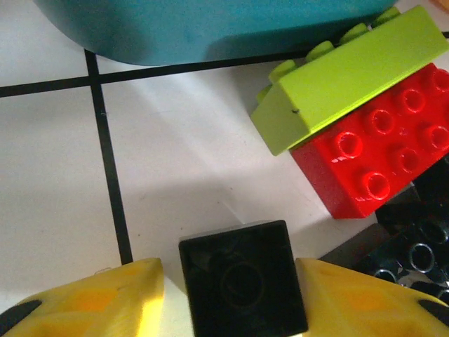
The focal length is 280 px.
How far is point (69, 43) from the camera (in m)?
0.10
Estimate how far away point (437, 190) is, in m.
0.10
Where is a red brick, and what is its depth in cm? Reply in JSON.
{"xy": [372, 161], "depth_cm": 9.3}
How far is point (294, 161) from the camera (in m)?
0.11
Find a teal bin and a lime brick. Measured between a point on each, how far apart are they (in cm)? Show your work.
Teal bin: at (211, 29), depth ~ 8.0 cm
Lime brick: at (351, 70), depth ~ 8.6 cm
Difference in the image plane ~ 4.4 cm
Depth difference = 8.6 - 8.0 = 0.6 cm
Total distance = sqrt(difference in the image plane**2 + depth difference**2) = sqrt(4.4**2 + 0.6**2) = 4.4 cm
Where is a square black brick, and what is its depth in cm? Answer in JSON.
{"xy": [242, 281], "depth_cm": 7.6}
